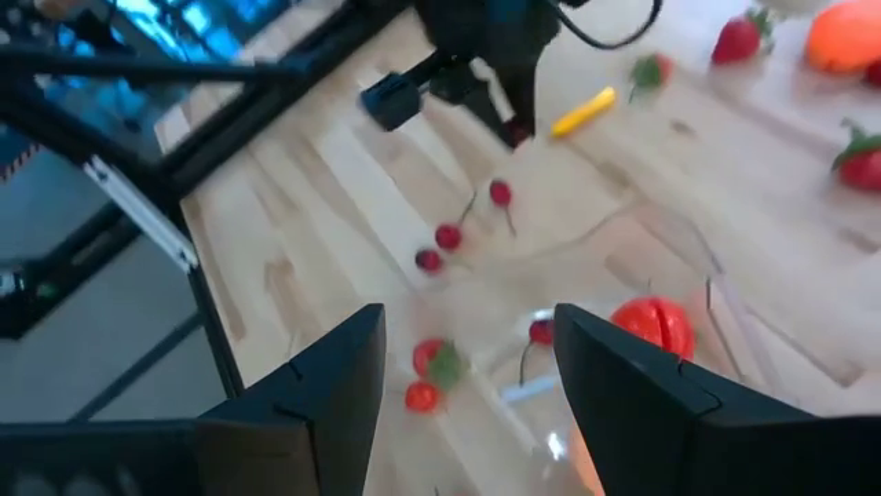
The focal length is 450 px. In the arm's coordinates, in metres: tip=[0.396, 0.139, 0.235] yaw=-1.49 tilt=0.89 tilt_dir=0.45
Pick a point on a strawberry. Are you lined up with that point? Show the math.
Strawberry: pixel (745, 33)
Going straight down, the gripper lands at: (595, 415)
Error right in the picture: about 0.157 m
Error up in the picture: about 0.279 m
Picture right, in the arm's axes = (cos(yaw), sin(yaw)) = (cos(-1.49), sin(-1.49)) = (0.081, -0.997)
Picture up, in the arm's axes = (-sin(yaw), cos(yaw)) = (0.997, 0.081)
Move = error right * picture right + error up * picture up = 0.157 * (0.081, -0.997) + 0.279 * (0.997, 0.081) = (0.291, -0.134) m
Target = tip + move = (0.396, 0.139) + (0.291, -0.134) = (0.687, 0.005) m
Distance to move = sqrt(0.291^2 + (-0.134)^2) = 0.320 m
Lined up (within 0.02 m)? 0.320 >= 0.02, so no
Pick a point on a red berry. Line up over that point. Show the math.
Red berry: pixel (448, 233)
Going straight down, the gripper lands at: (595, 415)
Error right in the picture: about -0.100 m
Error up in the picture: about 0.151 m
Picture right, in the arm's axes = (cos(yaw), sin(yaw)) = (cos(-1.49), sin(-1.49)) = (0.081, -0.997)
Picture up, in the arm's axes = (-sin(yaw), cos(yaw)) = (0.997, 0.081)
Move = error right * picture right + error up * picture up = -0.100 * (0.081, -0.997) + 0.151 * (0.997, 0.081) = (0.142, 0.112) m
Target = tip + move = (0.396, 0.139) + (0.142, 0.112) = (0.538, 0.251) m
Distance to move = sqrt(0.142^2 + 0.112^2) = 0.181 m
Lined up already (within 0.02 m)? 0.181 >= 0.02, so no
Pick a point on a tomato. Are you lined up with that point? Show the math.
Tomato: pixel (423, 394)
Going straight down, the gripper lands at: (595, 415)
Error right in the picture: about -0.117 m
Error up in the picture: about 0.016 m
Picture right, in the arm's axes = (cos(yaw), sin(yaw)) = (cos(-1.49), sin(-1.49)) = (0.081, -0.997)
Picture up, in the arm's axes = (-sin(yaw), cos(yaw)) = (0.997, 0.081)
Move = error right * picture right + error up * picture up = -0.117 * (0.081, -0.997) + 0.016 * (0.997, 0.081) = (0.006, 0.118) m
Target = tip + move = (0.396, 0.139) + (0.006, 0.118) = (0.402, 0.257) m
Distance to move = sqrt(0.006^2 + 0.118^2) = 0.118 m
Lined up (within 0.02 m)? 0.118 >= 0.02, so no
